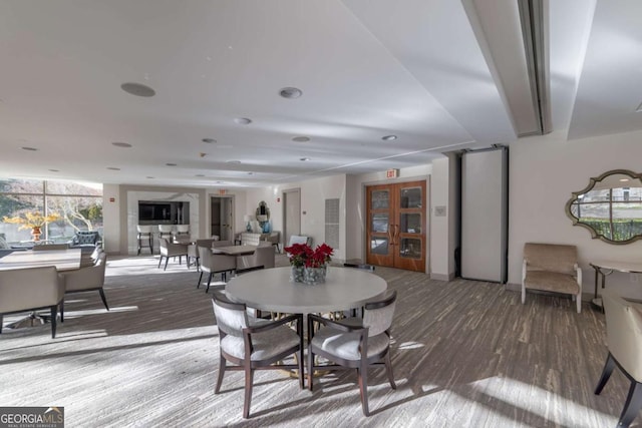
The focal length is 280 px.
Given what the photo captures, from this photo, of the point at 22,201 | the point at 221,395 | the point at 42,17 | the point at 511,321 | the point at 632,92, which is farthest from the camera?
the point at 22,201

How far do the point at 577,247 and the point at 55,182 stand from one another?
13.8 meters

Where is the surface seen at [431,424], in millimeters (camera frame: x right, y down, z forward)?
(718, 1364, 1835)

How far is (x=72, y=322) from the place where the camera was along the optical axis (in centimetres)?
355

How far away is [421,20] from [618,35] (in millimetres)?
1358

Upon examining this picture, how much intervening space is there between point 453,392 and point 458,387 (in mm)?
91

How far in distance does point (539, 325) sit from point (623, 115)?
2.65 m

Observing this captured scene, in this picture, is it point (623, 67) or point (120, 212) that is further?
point (120, 212)

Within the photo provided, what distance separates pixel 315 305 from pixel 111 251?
10.7m

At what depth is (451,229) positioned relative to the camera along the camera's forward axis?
18.8ft

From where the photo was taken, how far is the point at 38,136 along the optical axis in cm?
408

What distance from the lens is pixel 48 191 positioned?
9359 mm

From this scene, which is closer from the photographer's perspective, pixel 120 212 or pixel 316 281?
pixel 316 281

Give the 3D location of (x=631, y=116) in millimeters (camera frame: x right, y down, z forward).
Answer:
(3663, -1148, 3344)

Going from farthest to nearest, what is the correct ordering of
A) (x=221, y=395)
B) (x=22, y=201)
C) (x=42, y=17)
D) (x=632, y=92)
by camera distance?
(x=22, y=201)
(x=632, y=92)
(x=221, y=395)
(x=42, y=17)

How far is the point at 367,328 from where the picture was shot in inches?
73.3

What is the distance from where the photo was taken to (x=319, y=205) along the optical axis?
864 cm

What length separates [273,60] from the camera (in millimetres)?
2131

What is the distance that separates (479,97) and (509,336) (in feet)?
8.46

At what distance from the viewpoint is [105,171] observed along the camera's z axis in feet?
23.7

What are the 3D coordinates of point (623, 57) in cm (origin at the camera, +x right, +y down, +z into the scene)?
(224, -116, 210)

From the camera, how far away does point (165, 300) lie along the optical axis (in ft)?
14.8

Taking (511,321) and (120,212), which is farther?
(120,212)
